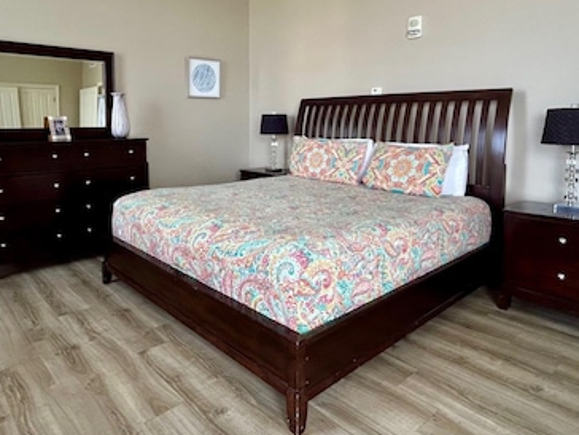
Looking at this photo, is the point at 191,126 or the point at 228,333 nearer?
the point at 228,333

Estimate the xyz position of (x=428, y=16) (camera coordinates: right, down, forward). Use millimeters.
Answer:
(1191, -1742, 3466)

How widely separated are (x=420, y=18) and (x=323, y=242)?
8.73 feet

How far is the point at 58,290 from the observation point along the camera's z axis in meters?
3.11

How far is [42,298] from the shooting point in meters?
2.97

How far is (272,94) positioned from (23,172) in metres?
2.87

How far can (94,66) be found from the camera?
12.3ft

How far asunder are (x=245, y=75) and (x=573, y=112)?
3582 millimetres

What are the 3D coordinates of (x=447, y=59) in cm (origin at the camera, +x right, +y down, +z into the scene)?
(131, -134, 344)

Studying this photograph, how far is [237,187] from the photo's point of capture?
3325 millimetres

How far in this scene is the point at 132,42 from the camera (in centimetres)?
397

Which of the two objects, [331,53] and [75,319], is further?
[331,53]

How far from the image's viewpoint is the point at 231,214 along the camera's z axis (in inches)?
93.1

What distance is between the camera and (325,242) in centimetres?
187

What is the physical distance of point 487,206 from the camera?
313cm

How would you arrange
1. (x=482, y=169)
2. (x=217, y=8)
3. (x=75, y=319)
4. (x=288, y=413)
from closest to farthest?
(x=288, y=413), (x=75, y=319), (x=482, y=169), (x=217, y=8)

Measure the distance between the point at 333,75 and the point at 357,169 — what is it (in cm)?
130

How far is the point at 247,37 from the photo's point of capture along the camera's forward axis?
5.03 metres

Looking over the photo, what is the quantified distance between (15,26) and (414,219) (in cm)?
358

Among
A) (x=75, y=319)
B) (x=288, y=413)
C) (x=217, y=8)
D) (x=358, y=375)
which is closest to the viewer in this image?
(x=288, y=413)

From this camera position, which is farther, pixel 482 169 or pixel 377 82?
pixel 377 82

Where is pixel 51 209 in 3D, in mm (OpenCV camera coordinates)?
(-1997, -78, 3355)

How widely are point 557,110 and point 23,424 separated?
3.30 m
